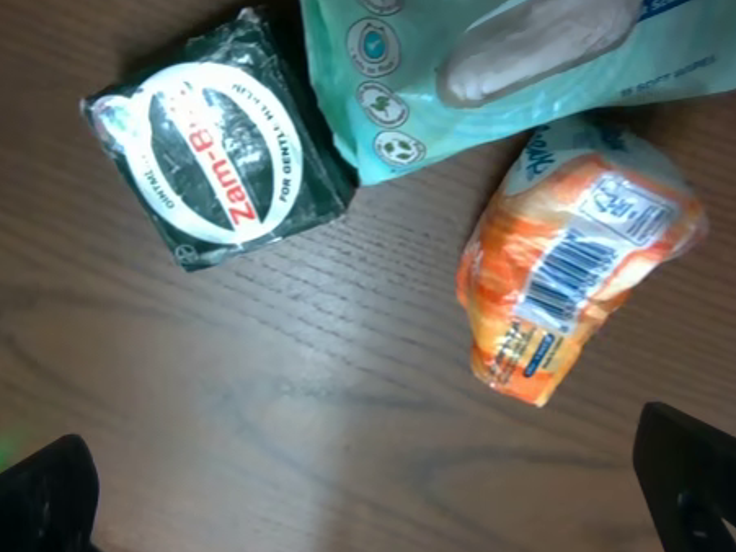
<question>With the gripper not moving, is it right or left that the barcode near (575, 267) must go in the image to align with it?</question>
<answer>left</answer>
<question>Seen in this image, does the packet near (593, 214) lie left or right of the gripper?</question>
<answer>right</answer>
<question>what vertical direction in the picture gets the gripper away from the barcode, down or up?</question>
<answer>down</answer>
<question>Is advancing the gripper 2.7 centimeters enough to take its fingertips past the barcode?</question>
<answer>no</answer>
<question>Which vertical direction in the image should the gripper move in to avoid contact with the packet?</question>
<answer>down</answer>
